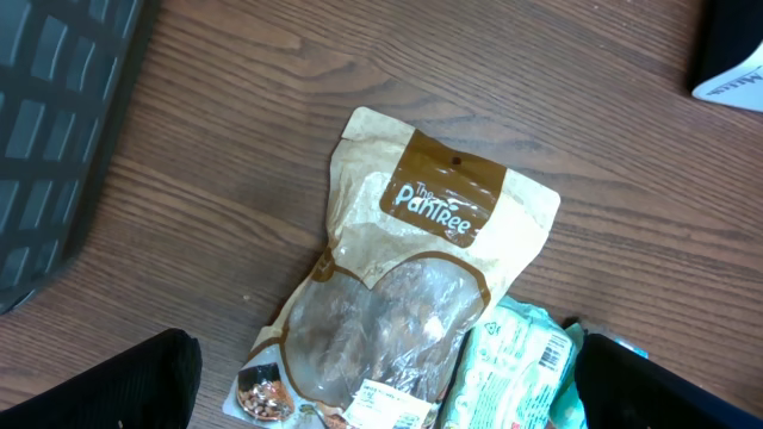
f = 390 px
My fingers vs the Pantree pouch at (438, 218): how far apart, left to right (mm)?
36 mm to the right.
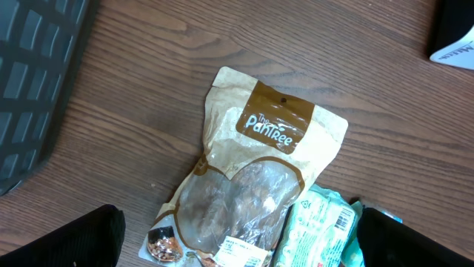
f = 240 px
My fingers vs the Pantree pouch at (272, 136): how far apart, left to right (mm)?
36 mm to the right.
